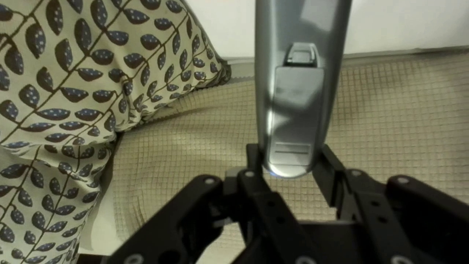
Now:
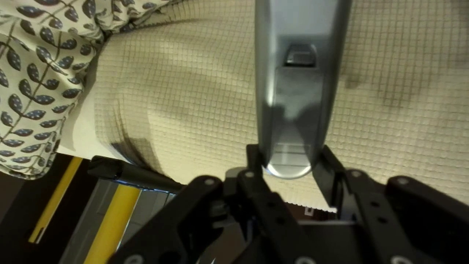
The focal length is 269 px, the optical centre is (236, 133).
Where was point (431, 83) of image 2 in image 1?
[437, 140]
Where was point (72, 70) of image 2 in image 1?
[91, 175]
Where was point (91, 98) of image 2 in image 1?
[108, 197]
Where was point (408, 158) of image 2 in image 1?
hidden
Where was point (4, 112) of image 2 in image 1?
[28, 231]
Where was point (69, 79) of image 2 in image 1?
[88, 184]
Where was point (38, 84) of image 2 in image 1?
[59, 196]
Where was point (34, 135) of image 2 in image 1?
[56, 247]
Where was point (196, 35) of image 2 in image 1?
[205, 123]
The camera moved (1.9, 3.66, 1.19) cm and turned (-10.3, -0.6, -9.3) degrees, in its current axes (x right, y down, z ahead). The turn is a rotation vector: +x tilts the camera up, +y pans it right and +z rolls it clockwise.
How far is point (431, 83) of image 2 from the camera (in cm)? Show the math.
In image 1: (437, 140)
Lens distortion: small
Corrected for the turn = (437, 140) rotated by (10.3, 0.6, 9.3) degrees = (442, 125)
Shift in y = 125 - 83 = 42 px
Pixels from centre = 125 - 133 = -8 px
Depth = (focal length × move down - pixels from centre × move ahead) / shift = (269 × 3.66 - (-8) × 1.19) / 42 = (984.54 - (-9.52)) / 42 = 994.06 / 42 = 23.7 cm
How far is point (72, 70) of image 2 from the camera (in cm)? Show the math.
In image 1: (91, 175)
Lens distortion: small
Corrected for the turn = (91, 175) rotated by (10.3, 0.6, 9.3) degrees = (94, 103)
Shift in y = 103 - 70 = 33 px
Pixels from centre = 103 - 133 = -30 px
Depth = (focal length × move down - pixels from centre × move ahead) / shift = (269 × 3.66 - (-30) × 1.19) / 33 = (984.54 - (-35.7)) / 33 = 1020.24 / 33 = 30.9 cm
